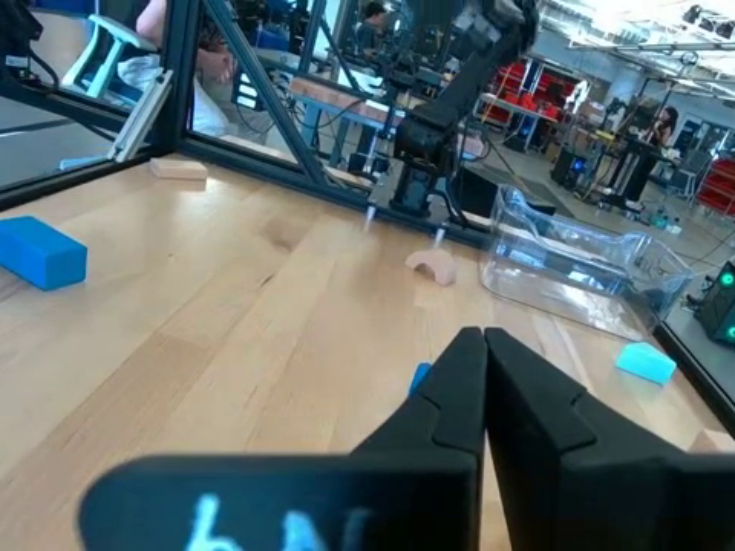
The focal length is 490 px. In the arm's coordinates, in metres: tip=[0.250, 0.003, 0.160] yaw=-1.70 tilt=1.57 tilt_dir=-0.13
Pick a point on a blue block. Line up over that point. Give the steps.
Blue block: pixel (31, 250)
Where the gripper would land: below the picture
Gap right in the picture ≈ -0.272 m
Gap up in the picture ≈ 0.235 m
Picture right, in the arm's axes = (cos(yaw), sin(yaw)) = (cos(-1.70), sin(-1.70)) = (-0.129, -0.992)
Picture up, in the arm's axes = (-sin(yaw), cos(yaw)) = (0.992, -0.129)
Move = gap right × picture right + gap up × picture up = -0.272 × (-0.129, -0.992) + 0.235 × (0.992, -0.129) = (0.268, 0.240) m
Goal = tip + move = (0.250, 0.003) + (0.268, 0.240) = (0.518, 0.243) m
Length of the move = √(0.268² + 0.240²) = 0.360 m
Already lined up (within 0.02 m)? 0.360 ≥ 0.02, so no
